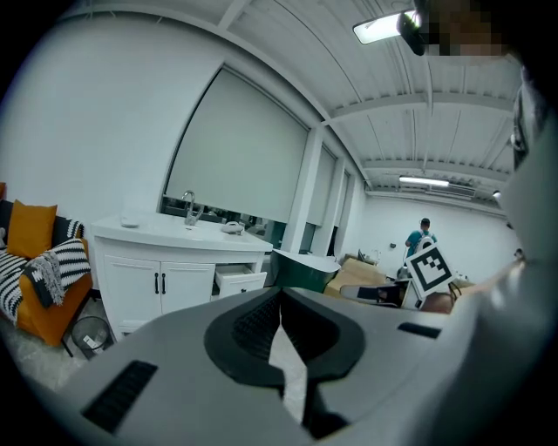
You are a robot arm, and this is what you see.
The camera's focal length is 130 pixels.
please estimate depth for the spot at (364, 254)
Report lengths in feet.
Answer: 10.1
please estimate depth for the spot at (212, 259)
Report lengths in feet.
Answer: 2.3
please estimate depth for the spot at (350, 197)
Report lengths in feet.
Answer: 10.2
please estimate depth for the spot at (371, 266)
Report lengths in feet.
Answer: 4.8
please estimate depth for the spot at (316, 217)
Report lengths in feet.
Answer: 8.2
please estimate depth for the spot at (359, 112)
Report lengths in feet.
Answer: 4.6
